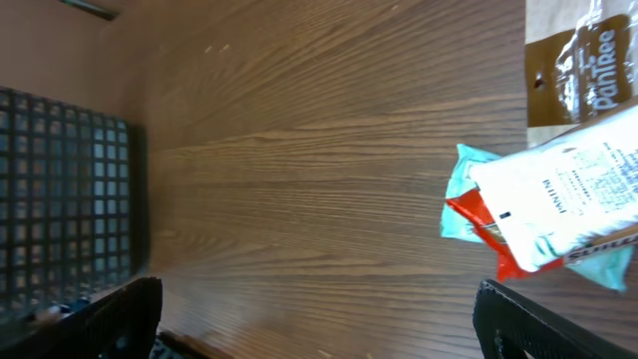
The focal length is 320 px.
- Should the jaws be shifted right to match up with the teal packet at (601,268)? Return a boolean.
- True
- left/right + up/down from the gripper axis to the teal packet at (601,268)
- The gripper should go 20.3 centimetres to the right and 8.2 centimetres down.
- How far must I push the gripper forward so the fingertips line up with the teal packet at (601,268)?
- 11.1 centimetres more.
